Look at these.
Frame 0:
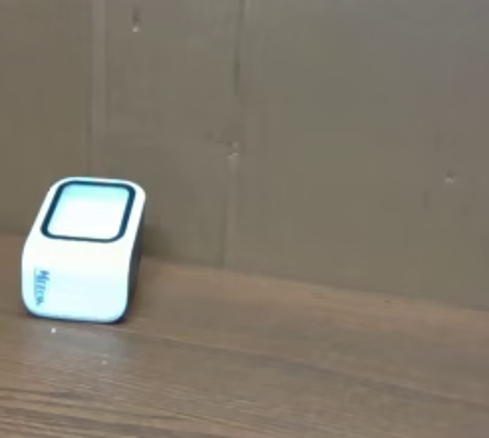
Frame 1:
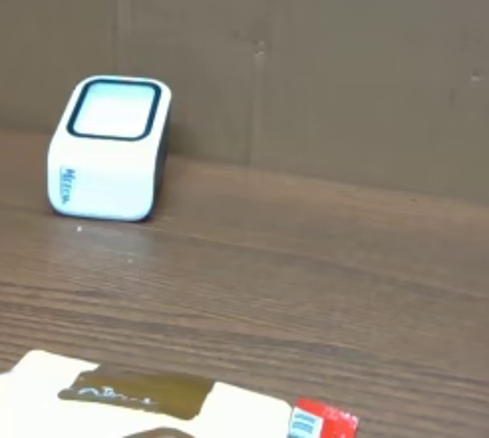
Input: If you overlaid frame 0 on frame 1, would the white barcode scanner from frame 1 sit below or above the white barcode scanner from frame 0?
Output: above
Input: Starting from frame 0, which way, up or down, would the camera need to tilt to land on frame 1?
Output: down
